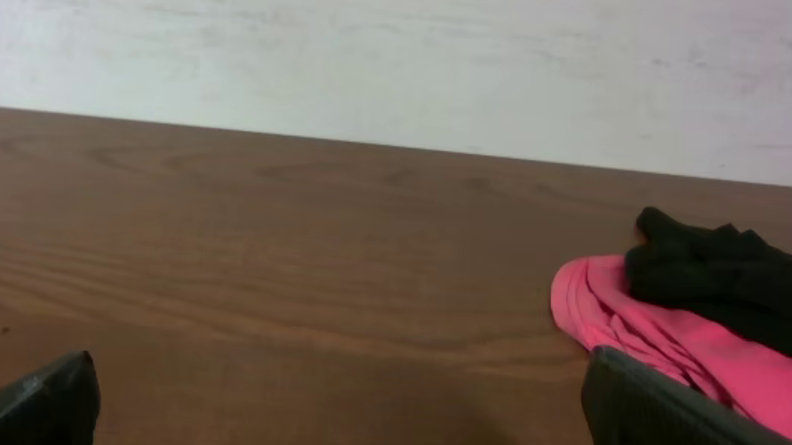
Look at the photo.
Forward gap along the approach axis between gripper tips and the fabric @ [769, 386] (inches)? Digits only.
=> 5.5
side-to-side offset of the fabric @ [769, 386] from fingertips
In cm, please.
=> 24.3 to the right
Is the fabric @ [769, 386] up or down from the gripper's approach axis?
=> down
